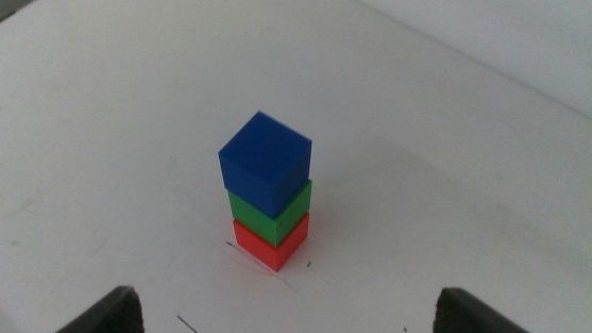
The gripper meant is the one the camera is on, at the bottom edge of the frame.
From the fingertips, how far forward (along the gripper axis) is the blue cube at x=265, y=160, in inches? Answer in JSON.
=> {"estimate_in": 8.9}
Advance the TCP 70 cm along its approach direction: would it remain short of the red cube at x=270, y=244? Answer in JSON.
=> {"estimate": false}
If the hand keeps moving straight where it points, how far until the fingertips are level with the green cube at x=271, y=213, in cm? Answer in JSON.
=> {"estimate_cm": 23.6}
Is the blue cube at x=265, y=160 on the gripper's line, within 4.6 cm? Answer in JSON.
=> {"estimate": true}
